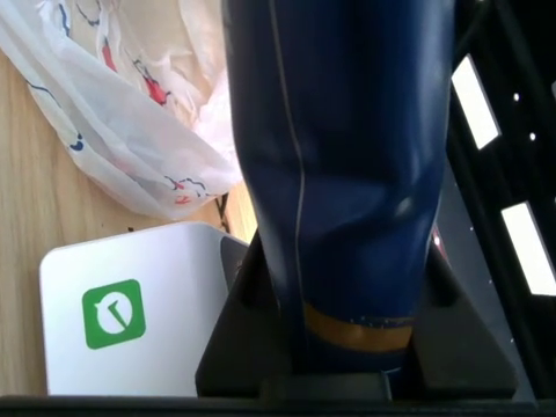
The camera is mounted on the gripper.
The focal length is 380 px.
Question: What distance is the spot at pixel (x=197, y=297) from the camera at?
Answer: The camera is 0.127 m from the spot at pixel (x=197, y=297).

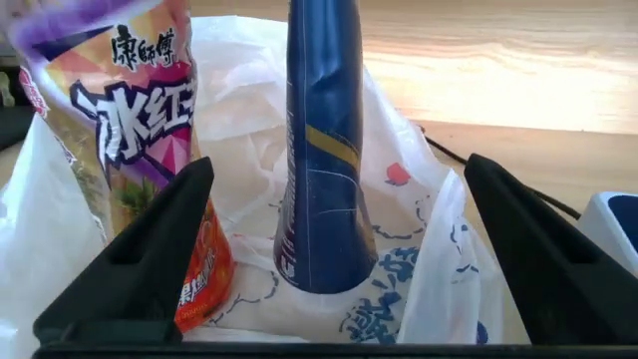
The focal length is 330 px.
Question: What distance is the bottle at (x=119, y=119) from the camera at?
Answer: The camera is 0.113 m from the bottle at (x=119, y=119).

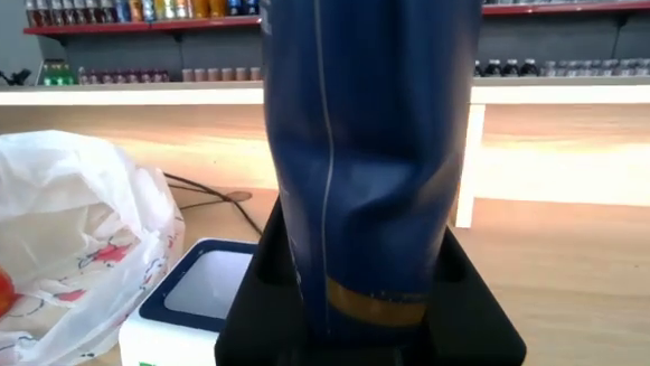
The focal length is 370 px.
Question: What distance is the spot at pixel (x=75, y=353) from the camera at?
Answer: The camera is 0.267 m from the spot at pixel (x=75, y=353).

